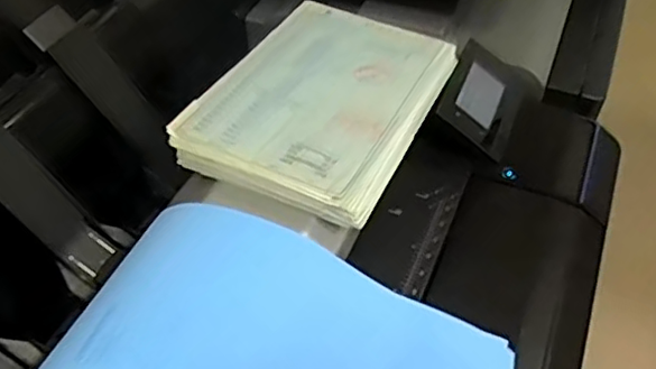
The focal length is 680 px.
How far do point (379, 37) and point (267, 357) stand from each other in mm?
433

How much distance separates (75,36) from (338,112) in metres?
0.303

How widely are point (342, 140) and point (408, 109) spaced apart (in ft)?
0.319

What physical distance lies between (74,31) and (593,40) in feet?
2.846

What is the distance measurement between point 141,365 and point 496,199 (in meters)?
0.455

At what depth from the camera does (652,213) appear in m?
2.067

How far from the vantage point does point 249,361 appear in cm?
58.1

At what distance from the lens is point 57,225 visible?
70.3 cm

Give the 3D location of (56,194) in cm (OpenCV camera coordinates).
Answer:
(-28.6, 1.1, 71.0)

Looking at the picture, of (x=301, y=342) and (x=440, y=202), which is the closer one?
(x=301, y=342)

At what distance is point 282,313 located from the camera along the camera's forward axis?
0.613 m

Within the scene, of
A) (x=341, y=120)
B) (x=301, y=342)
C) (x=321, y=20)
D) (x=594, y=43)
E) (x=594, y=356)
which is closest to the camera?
(x=301, y=342)

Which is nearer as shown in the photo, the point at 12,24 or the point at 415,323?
the point at 415,323

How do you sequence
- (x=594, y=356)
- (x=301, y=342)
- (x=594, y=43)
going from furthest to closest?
1. (x=594, y=356)
2. (x=594, y=43)
3. (x=301, y=342)

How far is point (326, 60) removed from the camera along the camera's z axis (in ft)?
2.642

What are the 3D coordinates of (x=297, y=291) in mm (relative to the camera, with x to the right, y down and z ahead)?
(-28, 99, 628)

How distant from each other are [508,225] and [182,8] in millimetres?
497

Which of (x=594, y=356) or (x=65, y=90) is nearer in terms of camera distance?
(x=65, y=90)

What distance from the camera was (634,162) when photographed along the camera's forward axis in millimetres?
2206

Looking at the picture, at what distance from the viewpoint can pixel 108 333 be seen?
0.575 metres

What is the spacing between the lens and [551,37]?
1257mm

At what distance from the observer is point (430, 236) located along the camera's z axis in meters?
0.757

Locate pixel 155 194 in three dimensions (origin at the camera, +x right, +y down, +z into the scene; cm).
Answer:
(-21.0, 1.2, 82.2)
